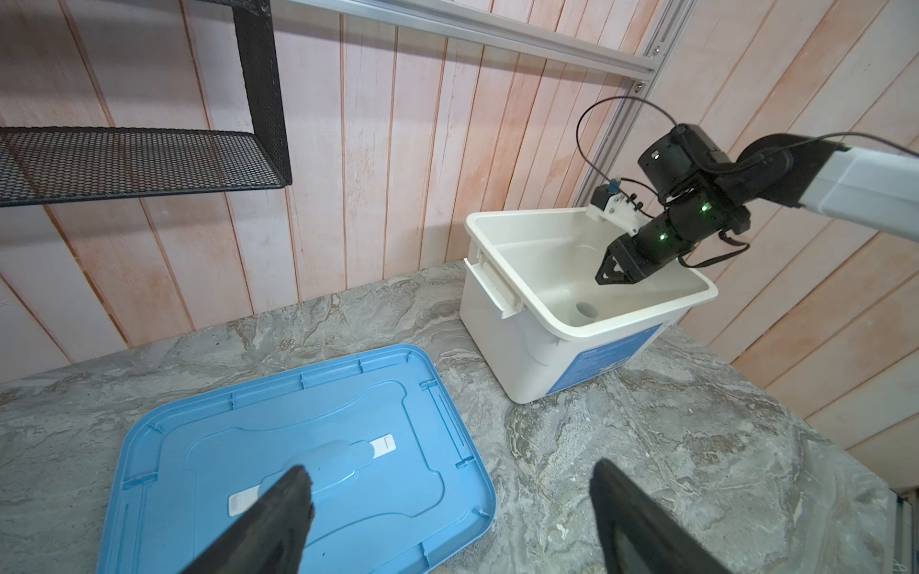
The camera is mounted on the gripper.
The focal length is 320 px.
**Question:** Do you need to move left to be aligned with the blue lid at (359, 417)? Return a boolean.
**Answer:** true

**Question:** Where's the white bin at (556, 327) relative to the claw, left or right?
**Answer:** right

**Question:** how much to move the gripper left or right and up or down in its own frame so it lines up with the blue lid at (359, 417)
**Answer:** 0.108 m left, then 0.214 m down

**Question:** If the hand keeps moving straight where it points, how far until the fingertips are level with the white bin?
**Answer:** ~0.217 m

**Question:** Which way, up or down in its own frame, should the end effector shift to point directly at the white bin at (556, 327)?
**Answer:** down

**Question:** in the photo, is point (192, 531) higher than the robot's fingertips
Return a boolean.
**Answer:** false

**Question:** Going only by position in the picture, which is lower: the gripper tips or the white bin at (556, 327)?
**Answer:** the gripper tips

